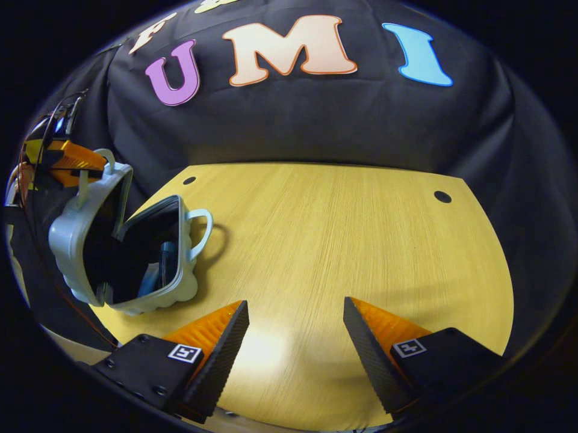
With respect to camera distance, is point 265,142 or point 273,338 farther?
point 265,142

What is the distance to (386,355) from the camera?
60 millimetres

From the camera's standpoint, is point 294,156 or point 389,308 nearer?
point 389,308

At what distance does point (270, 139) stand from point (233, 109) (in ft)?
0.59

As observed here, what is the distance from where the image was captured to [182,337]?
0.08 m

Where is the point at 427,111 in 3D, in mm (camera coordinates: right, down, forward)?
(393, -350, 366)

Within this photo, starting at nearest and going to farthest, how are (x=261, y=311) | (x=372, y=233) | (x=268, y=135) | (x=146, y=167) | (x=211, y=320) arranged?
1. (x=211, y=320)
2. (x=261, y=311)
3. (x=372, y=233)
4. (x=268, y=135)
5. (x=146, y=167)

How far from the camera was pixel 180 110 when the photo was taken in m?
0.56

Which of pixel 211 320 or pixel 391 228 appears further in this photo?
pixel 391 228

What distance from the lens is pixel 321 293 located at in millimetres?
292

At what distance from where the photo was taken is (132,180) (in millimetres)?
874

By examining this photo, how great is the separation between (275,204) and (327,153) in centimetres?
26.8

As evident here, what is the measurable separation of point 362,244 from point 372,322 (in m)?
0.28

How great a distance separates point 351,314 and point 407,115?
1.890 feet

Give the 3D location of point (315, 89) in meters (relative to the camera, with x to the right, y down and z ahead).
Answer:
(0.070, -0.405, 0.430)

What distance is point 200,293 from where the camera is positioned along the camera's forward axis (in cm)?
31.9

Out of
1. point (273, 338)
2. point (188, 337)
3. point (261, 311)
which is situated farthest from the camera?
point (261, 311)

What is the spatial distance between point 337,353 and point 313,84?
679mm

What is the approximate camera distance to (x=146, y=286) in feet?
0.95

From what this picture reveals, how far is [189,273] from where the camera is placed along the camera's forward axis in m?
0.30

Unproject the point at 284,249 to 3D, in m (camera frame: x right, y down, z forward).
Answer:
(-0.009, 0.075, 0.377)

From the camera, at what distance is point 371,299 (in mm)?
266

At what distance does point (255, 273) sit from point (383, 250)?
24.9cm
